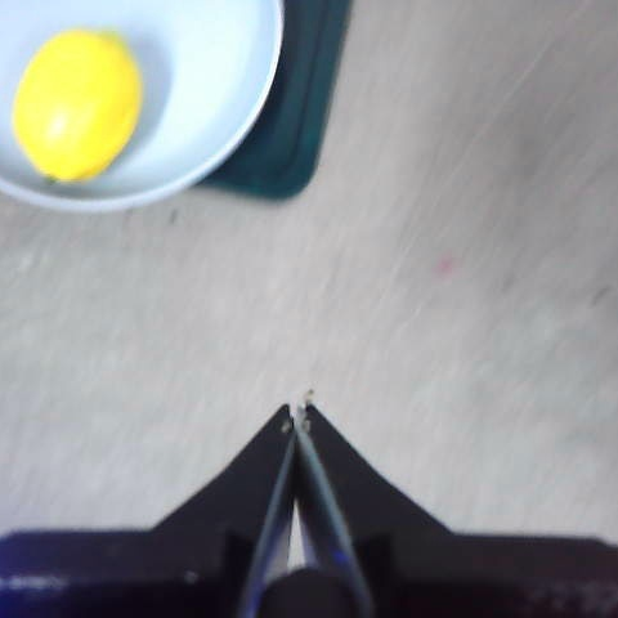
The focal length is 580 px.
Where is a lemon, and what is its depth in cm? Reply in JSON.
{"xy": [76, 104], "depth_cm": 27.7}
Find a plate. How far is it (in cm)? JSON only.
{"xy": [204, 77], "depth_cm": 32.6}
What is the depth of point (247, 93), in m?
0.31
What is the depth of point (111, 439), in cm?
32.4
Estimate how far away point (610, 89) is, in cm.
33.6
